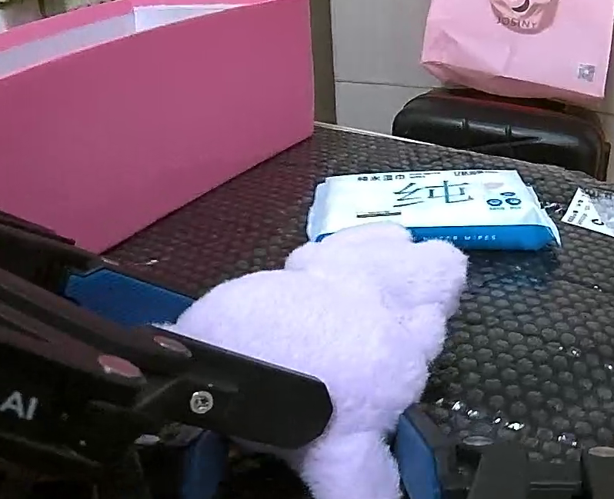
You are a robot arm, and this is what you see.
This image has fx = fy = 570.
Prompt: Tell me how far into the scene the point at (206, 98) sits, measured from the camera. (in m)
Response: Approx. 0.33 meters

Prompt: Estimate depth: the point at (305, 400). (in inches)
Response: Approx. 5 inches

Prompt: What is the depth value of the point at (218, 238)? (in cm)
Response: Approx. 31 centimeters

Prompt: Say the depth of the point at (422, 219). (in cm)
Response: Approx. 27 centimeters

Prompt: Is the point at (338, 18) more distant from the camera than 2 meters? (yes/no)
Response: No

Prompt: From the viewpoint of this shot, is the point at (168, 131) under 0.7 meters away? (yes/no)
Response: Yes

